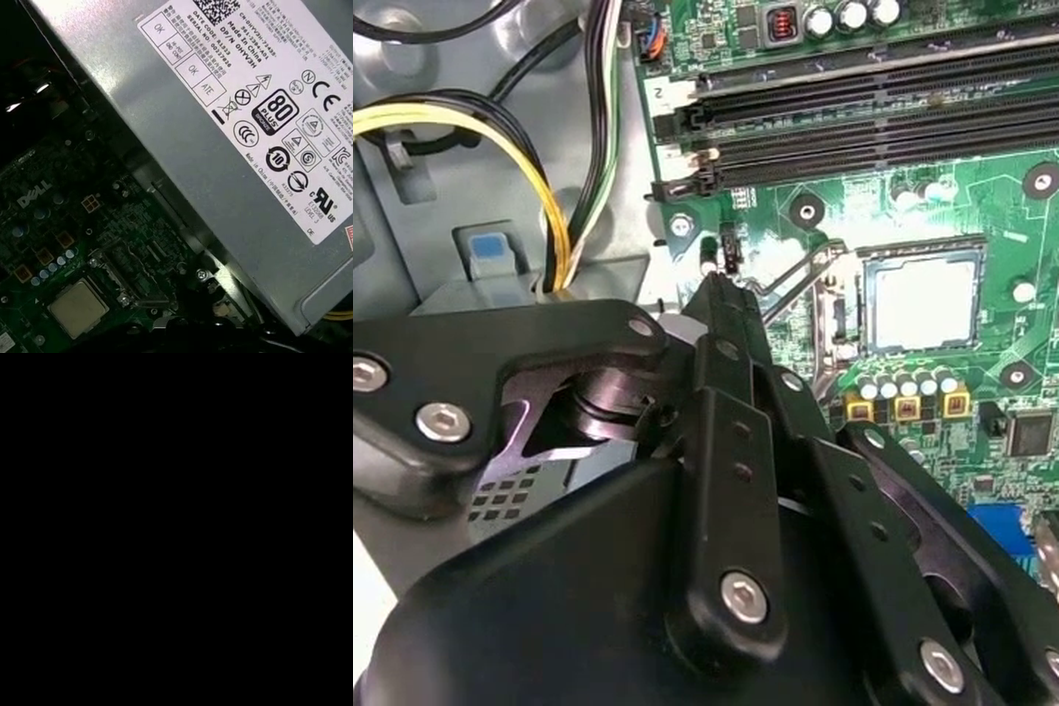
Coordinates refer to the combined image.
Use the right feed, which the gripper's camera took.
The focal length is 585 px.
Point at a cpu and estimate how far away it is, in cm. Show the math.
Position in the image: (922, 302)
Edge pixels: (866, 303), (978, 294)
Span in pixels = √((978 - 866)² + (303 - 294)²) = 112 px
Real span ≈ 3.9 cm
Distance = focal length × real span / span in pixels = 585 × 3.9 / 112 = 20.4 cm
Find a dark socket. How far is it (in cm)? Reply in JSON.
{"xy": [858, 327], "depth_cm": 21.7}
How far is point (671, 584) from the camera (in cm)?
6.8
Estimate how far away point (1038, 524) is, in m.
0.255
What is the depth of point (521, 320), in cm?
9.8
